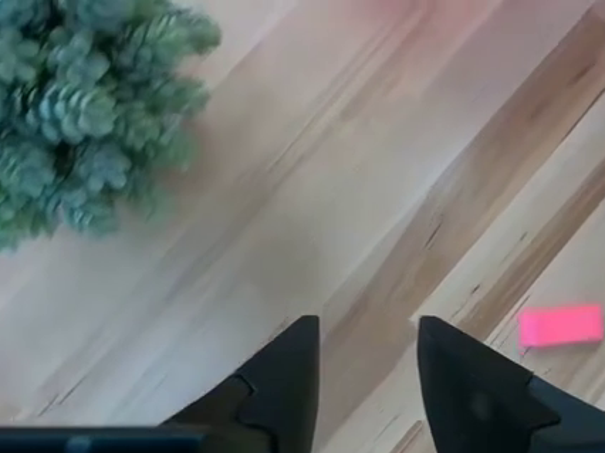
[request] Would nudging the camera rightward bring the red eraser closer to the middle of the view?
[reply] Yes
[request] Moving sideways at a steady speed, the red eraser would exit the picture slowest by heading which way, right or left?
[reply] Left
